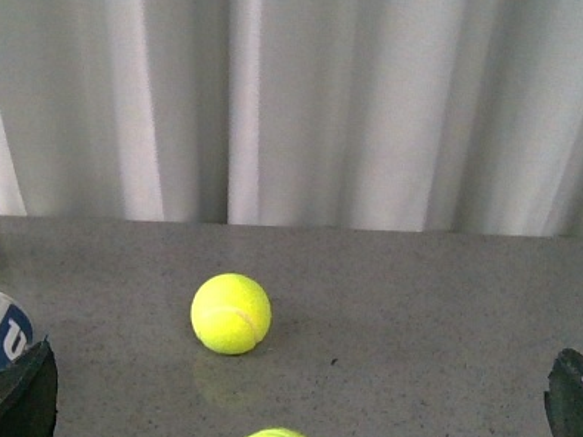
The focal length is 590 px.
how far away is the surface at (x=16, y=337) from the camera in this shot 0.429 m.
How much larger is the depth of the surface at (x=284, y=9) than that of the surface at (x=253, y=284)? 0.076 m.
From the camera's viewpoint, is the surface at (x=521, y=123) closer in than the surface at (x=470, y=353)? Nope.
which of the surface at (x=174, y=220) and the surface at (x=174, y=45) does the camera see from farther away The surface at (x=174, y=220).
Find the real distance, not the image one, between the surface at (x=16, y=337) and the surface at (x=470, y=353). 0.384 m.
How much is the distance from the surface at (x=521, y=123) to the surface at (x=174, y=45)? 0.396 m.
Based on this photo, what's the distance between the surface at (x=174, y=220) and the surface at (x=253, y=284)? 0.248 m.
